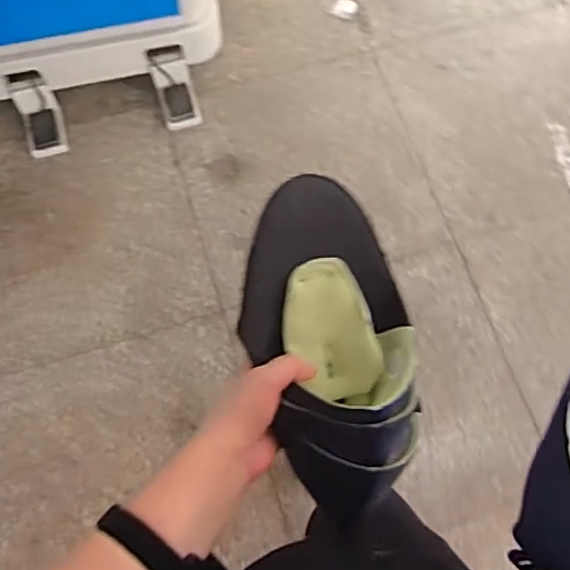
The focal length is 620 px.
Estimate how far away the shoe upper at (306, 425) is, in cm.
53.1
